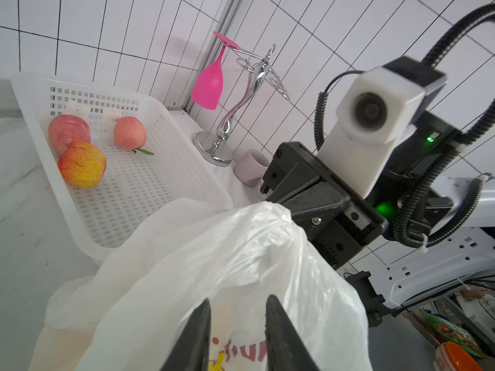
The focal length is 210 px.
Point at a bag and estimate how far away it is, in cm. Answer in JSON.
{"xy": [233, 257], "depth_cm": 10.0}
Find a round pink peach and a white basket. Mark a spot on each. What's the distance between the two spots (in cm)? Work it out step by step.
Round pink peach: at (130, 132), depth ≈ 45.6 cm
White basket: at (144, 181), depth ≈ 46.5 cm
Offset in the image plane ≈ 10.4 cm
Depth offset = 46.5 - 45.6 = 0.9 cm
Distance = √(offset in the image plane² + depth offset²) = √(10.4² + 0.9²) = 10.4 cm
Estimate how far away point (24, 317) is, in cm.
23.4
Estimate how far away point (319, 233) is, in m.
0.18
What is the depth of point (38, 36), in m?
0.37
